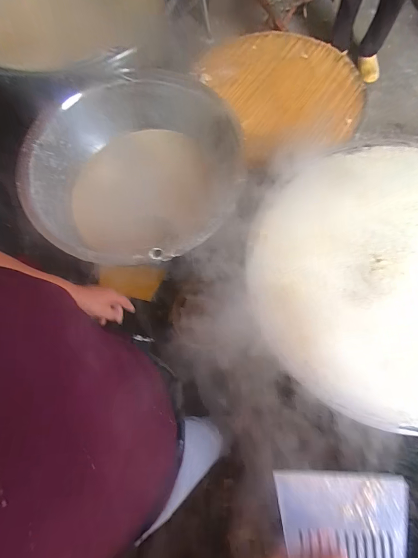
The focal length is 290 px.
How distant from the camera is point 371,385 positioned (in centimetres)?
50.2

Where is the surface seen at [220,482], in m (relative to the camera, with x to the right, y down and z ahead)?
(0.047, 0.796, 1.092)

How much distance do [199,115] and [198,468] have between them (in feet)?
3.00

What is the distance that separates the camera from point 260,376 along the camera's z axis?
540 mm

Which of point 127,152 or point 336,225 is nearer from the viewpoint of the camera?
point 336,225

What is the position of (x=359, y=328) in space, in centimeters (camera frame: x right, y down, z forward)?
(28.3, 9.4, 52.3)

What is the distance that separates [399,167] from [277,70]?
0.57 m

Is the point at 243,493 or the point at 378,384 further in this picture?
the point at 243,493

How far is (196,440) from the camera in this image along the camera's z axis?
658 millimetres

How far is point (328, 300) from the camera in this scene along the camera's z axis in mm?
553

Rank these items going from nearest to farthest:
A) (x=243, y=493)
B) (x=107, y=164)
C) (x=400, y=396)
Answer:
(x=400, y=396) → (x=107, y=164) → (x=243, y=493)

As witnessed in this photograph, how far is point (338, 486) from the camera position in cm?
36.4

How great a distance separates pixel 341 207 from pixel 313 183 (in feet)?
0.26

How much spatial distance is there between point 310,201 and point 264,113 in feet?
1.76

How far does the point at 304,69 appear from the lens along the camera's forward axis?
96.2 centimetres

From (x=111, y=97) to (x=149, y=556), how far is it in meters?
1.50

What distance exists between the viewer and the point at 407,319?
0.51 m

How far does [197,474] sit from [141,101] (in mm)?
969

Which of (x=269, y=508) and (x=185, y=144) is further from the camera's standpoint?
(x=269, y=508)

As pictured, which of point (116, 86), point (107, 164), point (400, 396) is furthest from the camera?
point (107, 164)

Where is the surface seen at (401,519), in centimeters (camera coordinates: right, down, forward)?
(25.9, 32.4, 35.5)

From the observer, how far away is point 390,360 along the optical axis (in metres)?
0.51

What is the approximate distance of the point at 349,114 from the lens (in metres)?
0.95
